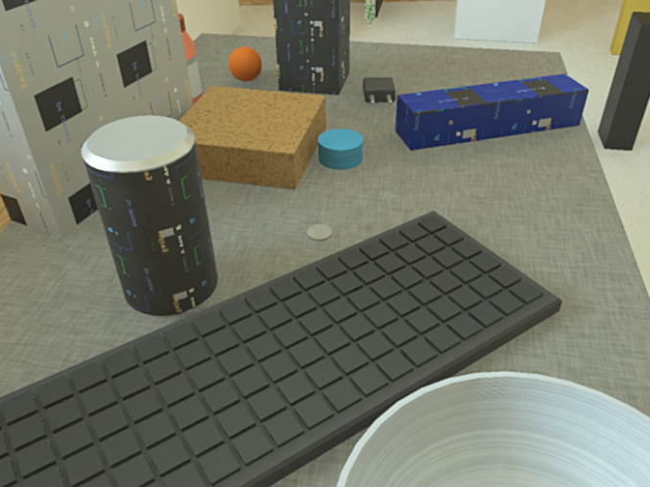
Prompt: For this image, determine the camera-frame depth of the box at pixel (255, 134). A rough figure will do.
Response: ~0.54 m

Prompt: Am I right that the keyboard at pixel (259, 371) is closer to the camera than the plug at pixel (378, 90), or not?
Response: yes

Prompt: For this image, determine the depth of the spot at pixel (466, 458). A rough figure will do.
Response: ~0.30 m

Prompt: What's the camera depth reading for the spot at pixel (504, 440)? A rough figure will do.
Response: ~0.30 m

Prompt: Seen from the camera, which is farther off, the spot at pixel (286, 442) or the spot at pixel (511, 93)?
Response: the spot at pixel (511, 93)

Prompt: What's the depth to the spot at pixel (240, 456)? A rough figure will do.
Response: ~0.31 m

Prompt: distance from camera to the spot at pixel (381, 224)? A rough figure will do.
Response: ~0.49 m

